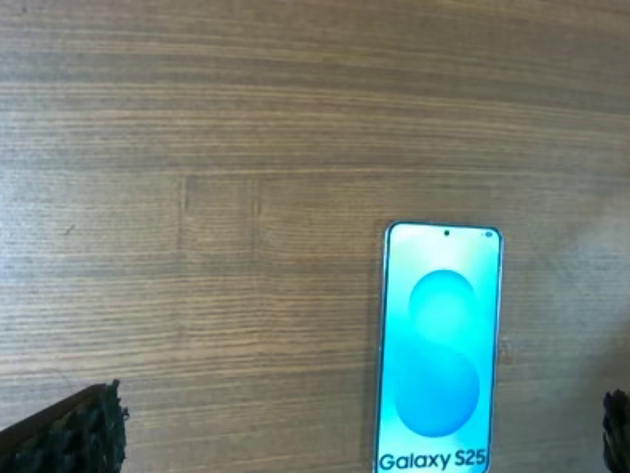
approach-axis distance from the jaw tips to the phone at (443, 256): 18.8 cm.
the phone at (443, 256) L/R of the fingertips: Right.
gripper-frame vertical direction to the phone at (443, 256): Down.
